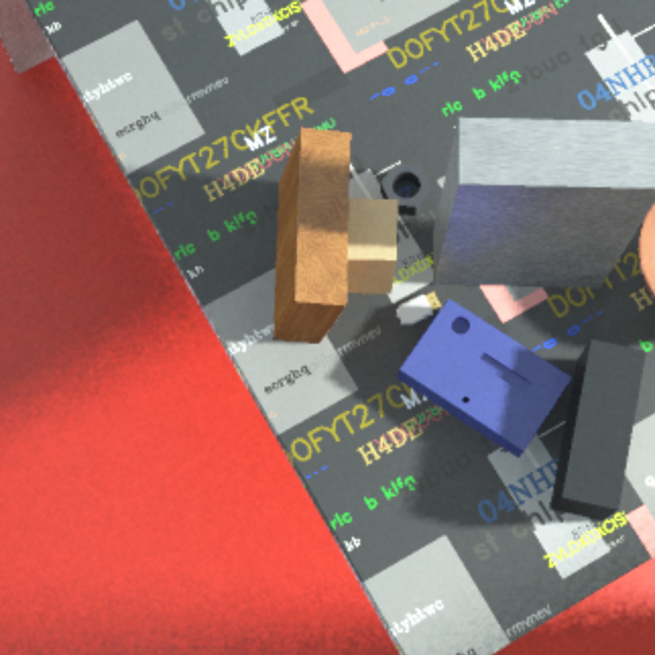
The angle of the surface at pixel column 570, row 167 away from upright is 90 deg.
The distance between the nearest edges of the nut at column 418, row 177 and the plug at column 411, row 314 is 0.07 metres.
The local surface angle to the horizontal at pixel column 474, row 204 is 90 deg.
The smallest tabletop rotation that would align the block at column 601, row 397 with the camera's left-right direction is 77 deg.
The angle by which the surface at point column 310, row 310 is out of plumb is 2 deg.
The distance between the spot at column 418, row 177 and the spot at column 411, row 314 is 0.12 metres.
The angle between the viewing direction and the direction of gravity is 17 deg.
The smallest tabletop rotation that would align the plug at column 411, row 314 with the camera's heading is 63 deg.
